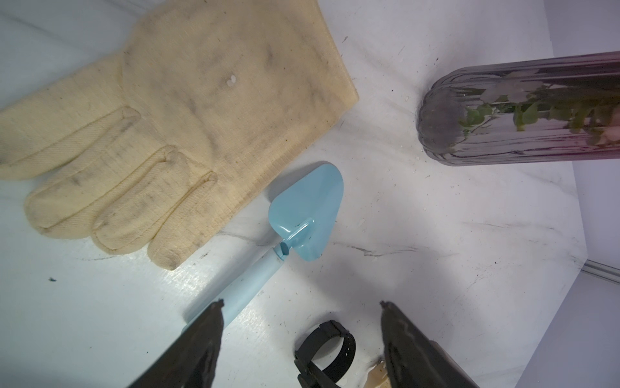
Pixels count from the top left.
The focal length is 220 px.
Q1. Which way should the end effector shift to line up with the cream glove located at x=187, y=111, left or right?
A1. Left, no doubt.

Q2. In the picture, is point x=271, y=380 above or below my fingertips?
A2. In the picture, point x=271, y=380 is below the fingertips.

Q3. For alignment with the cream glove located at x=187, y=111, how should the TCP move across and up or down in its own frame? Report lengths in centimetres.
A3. Go 8.5 centimetres left and 6.5 centimetres up.

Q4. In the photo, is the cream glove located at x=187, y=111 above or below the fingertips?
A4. In the photo, the cream glove located at x=187, y=111 is above the fingertips.

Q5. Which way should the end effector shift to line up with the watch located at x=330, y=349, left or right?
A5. Right, no doubt.

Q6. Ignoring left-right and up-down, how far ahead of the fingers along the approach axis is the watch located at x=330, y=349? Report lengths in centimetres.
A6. Roughly 9.7 centimetres.

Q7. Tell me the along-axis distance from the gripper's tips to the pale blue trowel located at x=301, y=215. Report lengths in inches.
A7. 4.0 inches more.

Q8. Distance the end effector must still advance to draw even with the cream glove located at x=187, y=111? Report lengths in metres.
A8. That'd be 0.104 metres.

